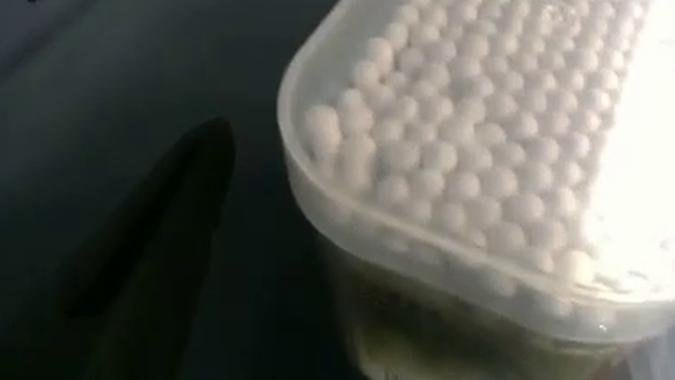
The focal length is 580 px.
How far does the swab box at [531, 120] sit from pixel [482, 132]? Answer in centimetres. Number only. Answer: 0.7
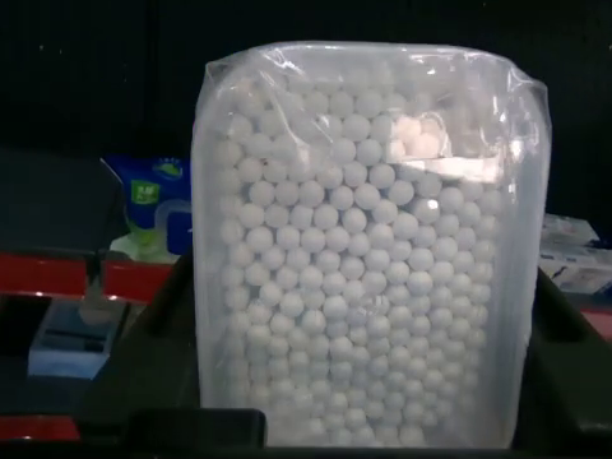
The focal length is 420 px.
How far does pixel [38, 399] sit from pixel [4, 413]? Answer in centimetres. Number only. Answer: 4.6
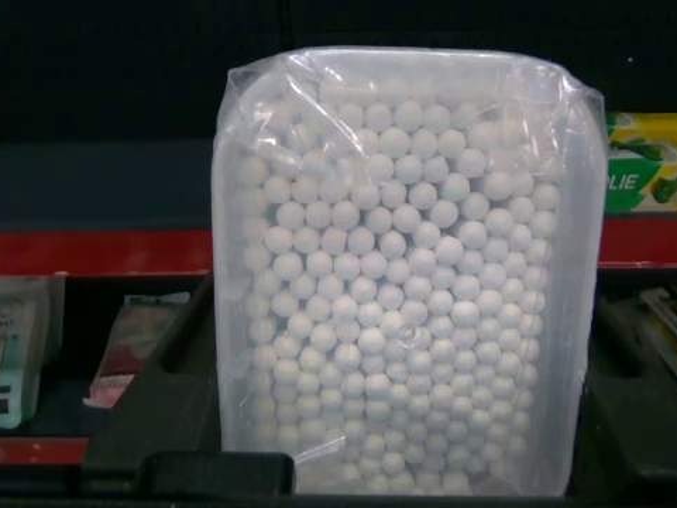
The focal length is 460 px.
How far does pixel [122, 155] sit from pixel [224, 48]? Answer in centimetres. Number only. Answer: 21.3
